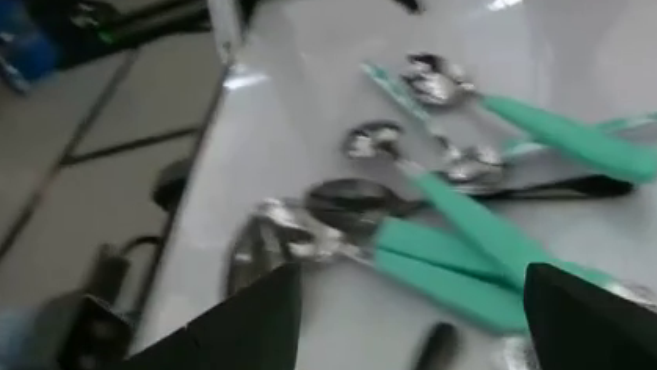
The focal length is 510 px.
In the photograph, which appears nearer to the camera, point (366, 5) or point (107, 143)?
point (366, 5)

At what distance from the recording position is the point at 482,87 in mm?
334

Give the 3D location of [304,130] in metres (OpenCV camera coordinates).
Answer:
(-0.016, -0.039, 0.371)

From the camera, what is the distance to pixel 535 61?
1.085ft

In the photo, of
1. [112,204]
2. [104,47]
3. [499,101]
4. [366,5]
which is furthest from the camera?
[112,204]

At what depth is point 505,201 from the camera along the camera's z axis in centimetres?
26.2

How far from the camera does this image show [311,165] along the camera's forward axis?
340 millimetres

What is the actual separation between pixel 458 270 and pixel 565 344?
14.8cm

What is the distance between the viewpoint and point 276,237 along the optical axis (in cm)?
26.7

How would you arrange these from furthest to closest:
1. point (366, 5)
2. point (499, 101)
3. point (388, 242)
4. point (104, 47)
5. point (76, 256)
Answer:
point (76, 256), point (104, 47), point (366, 5), point (499, 101), point (388, 242)

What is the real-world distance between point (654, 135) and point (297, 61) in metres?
0.289

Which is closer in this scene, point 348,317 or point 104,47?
point 348,317

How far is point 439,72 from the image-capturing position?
33.4cm

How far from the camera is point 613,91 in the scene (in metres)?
0.287

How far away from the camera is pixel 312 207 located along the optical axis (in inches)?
11.09

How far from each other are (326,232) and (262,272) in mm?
40

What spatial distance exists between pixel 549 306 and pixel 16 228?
2423 mm

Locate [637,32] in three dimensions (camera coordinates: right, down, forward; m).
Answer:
(0.199, -0.099, 0.314)

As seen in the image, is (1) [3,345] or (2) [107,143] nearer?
(1) [3,345]

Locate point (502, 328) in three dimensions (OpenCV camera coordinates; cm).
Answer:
(7.3, 6.0, 20.7)

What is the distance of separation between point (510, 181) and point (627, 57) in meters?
0.121

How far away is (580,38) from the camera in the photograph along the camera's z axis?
332mm

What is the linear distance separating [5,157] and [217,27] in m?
2.642
